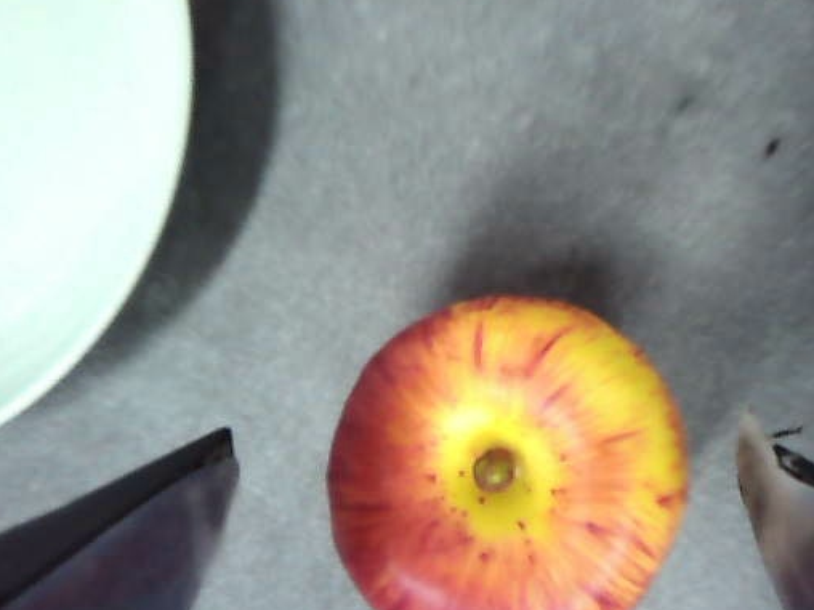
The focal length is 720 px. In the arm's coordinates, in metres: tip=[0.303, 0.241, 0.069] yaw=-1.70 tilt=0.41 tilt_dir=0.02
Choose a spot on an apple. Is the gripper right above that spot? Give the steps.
Apple: pixel (508, 468)
Spot straight below the gripper: (494, 449)
Error right in the image ≈ 0.003 m
Error up in the image ≈ -0.004 m
Image right, in the arm's axes = (cos(yaw), sin(yaw)) = (cos(-1.70), sin(-1.70)) = (-0.129, -0.992)
Image up, in the arm's axes = (-sin(yaw), cos(yaw)) = (0.992, -0.129)
Move = error right × image right + error up × image up = 0.003 × (-0.129, -0.992) + (-0.004) × (0.992, -0.129) = (-0.004, -0.002) m
New position = tip + move = (0.303, 0.241) + (-0.004, -0.002) = (0.299, 0.239) m
Length of the move = √((-0.004)² + (-0.002)²) = 0.004 m
Lined up (within 0.02 m)? 0.004 < 0.02, so yes
